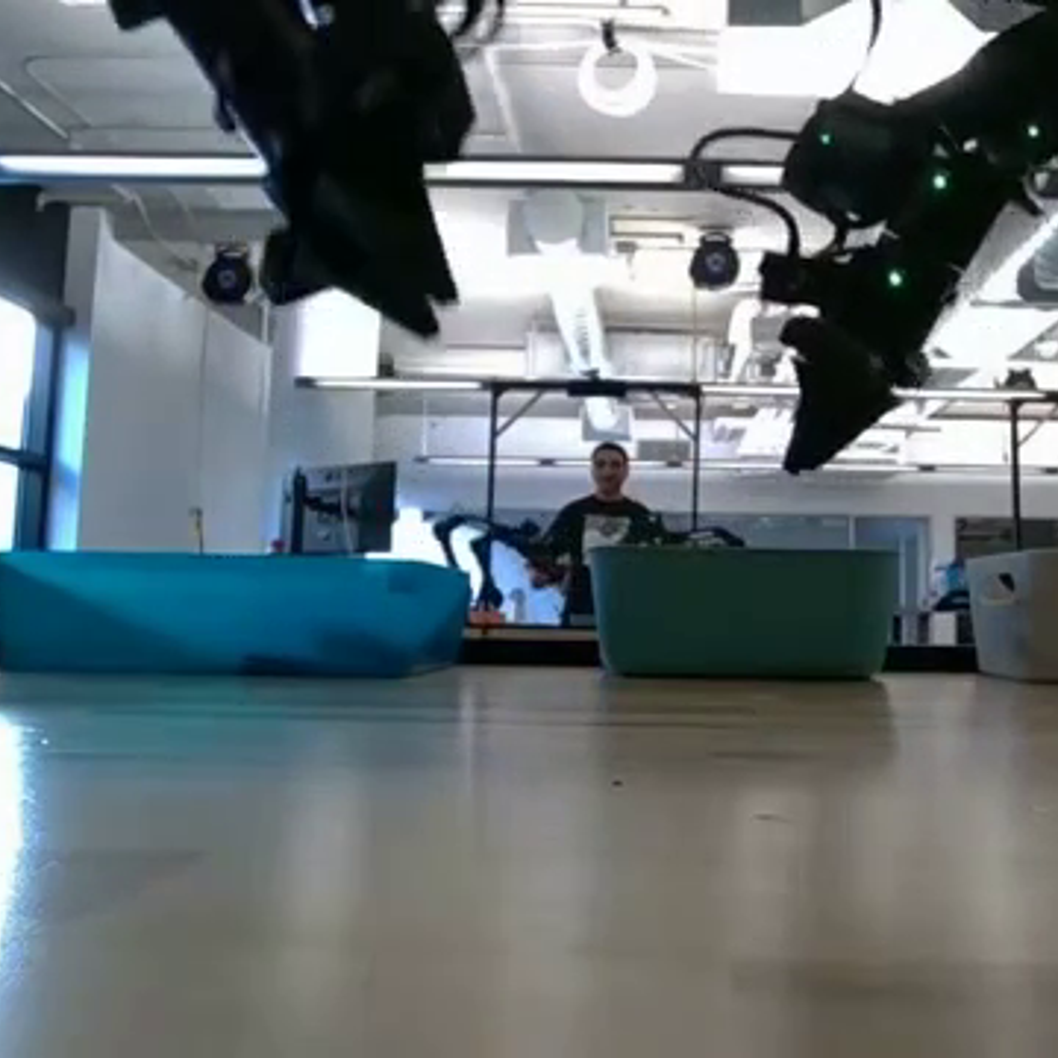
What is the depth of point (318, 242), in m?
0.474
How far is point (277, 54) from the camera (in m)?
0.440
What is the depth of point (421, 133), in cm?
43.7
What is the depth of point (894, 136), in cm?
58.5
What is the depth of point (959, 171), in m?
0.556
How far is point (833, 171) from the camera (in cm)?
60.3
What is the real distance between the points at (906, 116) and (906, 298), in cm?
10.5
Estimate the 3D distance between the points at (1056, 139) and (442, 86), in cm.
36.2
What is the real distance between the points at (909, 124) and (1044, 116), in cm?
7.7
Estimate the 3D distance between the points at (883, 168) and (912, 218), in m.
0.043
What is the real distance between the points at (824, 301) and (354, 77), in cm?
32.1
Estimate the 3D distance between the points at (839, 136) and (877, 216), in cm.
5.7
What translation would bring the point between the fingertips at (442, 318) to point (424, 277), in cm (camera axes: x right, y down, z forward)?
-0.3, -1.4, -2.3
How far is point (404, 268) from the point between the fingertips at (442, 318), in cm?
3.3
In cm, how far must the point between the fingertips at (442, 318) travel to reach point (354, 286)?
4.8
